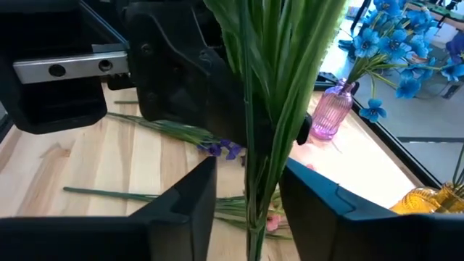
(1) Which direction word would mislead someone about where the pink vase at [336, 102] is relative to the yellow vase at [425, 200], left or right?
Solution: Right.
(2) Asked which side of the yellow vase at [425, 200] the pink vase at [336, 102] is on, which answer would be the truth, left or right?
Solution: Left.
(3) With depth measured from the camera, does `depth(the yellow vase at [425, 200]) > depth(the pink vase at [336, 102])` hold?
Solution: No.
